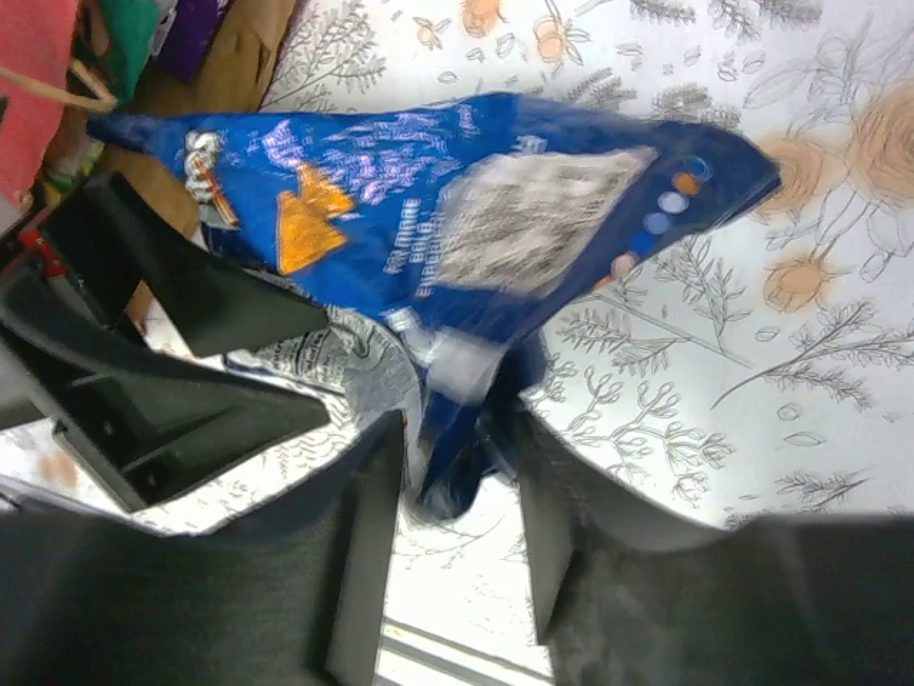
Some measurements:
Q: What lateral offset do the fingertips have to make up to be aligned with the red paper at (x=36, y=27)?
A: 176 mm to the left
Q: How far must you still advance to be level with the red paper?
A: 167 mm
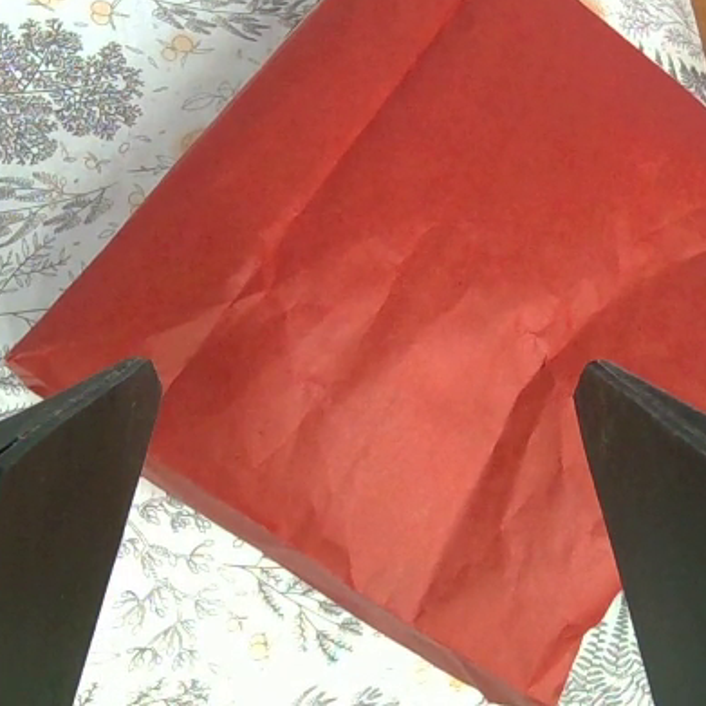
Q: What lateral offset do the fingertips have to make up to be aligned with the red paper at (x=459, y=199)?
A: 38 mm to the right
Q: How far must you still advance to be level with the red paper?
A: 144 mm
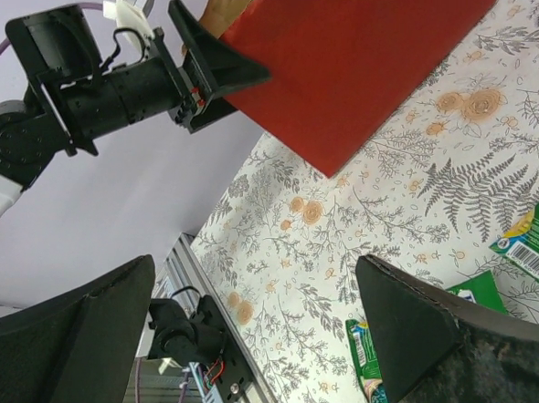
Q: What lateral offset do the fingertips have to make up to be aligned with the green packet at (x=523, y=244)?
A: 251 mm to the right
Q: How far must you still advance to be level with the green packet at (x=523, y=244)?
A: 113 mm
